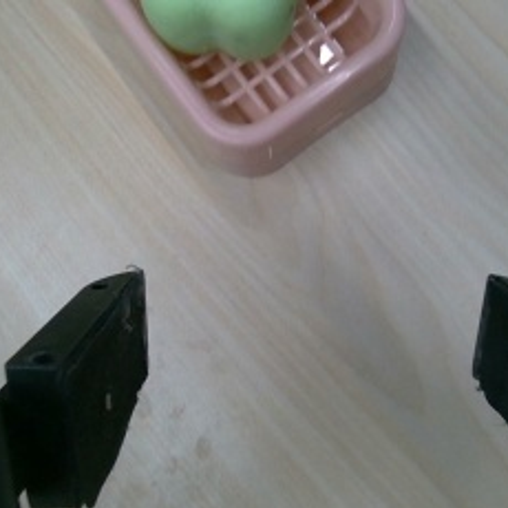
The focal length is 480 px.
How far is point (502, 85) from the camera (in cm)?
18.9
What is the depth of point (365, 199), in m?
0.19
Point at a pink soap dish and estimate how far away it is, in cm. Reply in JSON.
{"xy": [252, 109], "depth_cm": 17.9}
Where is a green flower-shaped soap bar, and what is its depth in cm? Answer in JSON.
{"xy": [239, 27], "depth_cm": 15.2}
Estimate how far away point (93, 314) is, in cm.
7.8
